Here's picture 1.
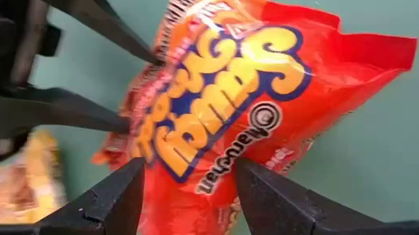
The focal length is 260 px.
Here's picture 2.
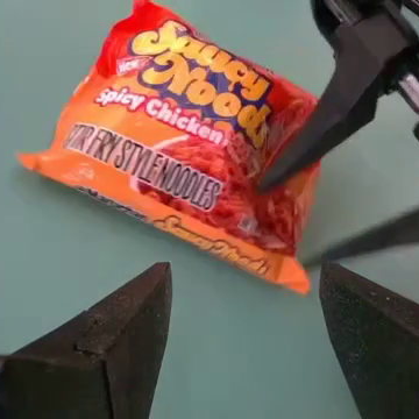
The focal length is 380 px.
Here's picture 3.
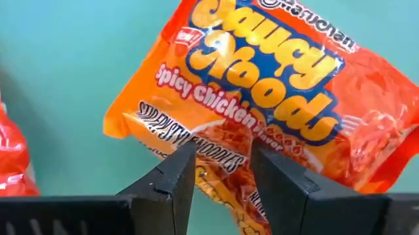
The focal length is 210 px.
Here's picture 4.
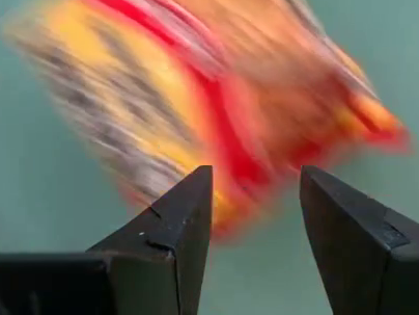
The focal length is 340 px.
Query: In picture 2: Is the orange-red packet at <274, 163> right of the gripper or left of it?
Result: Right
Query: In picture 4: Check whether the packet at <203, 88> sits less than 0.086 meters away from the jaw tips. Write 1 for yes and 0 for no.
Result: 1
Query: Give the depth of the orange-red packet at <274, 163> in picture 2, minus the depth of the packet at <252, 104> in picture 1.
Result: 0.077 meters
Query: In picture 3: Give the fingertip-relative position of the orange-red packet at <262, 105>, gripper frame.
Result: 0.014 meters right, 0.027 meters up, 0.003 meters back
